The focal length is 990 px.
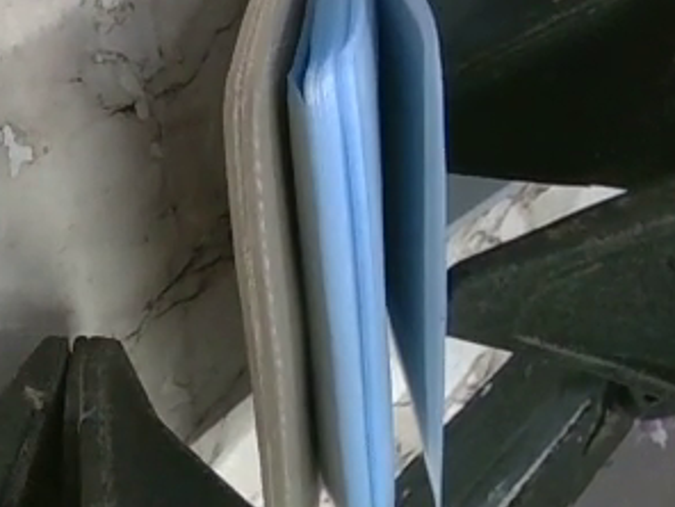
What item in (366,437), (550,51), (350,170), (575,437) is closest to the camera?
(350,170)

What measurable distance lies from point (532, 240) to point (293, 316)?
0.139 feet

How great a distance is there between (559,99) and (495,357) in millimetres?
131

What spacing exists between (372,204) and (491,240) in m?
0.150

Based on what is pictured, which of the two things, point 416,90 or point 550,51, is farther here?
point 550,51

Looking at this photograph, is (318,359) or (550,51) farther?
(550,51)

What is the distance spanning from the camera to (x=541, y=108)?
0.690 feet

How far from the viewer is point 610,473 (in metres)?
0.494

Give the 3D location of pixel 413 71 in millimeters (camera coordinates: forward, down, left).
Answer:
(142, -25, -10)

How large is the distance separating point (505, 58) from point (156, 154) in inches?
3.06

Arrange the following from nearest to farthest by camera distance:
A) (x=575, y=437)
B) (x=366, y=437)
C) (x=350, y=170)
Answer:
(x=350, y=170), (x=366, y=437), (x=575, y=437)

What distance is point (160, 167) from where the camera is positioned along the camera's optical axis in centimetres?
16.1

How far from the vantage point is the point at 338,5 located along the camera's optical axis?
134 mm

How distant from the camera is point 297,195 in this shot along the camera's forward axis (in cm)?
13.5

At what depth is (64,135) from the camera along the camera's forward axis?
0.141 metres

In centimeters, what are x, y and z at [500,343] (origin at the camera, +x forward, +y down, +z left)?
(17.1, 1.5, -2.5)

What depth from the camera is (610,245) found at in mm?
161

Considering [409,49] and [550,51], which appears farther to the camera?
[550,51]

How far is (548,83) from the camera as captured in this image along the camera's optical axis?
0.207 m

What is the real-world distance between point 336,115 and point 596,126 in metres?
0.102

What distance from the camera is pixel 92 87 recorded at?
14.2cm

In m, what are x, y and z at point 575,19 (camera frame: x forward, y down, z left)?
(0.200, -0.044, -0.044)

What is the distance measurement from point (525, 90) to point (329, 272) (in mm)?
86
